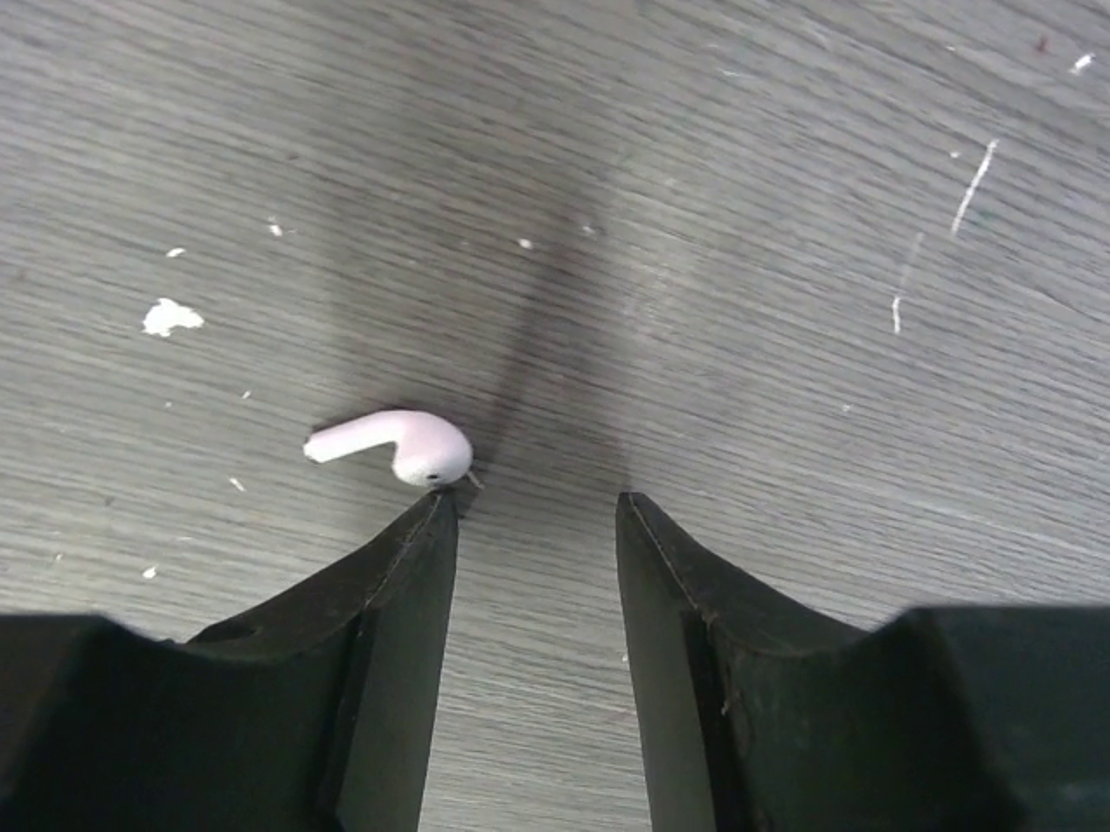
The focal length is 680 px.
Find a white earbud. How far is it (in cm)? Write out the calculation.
Pixel: (425, 444)
Edges: (327, 426), (472, 461)
Span in pixels = √((472 − 327)² + (461 − 426)²) = 149 px
Actual span ≈ 3.1 cm
Depth = focal length × actual span / span in pixels = 680 × 3.1 / 149 = 14.1 cm
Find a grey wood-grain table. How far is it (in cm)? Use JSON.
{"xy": [781, 260], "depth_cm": 13.1}
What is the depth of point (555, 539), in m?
0.158
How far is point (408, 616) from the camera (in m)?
0.099
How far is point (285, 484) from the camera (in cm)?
14.5
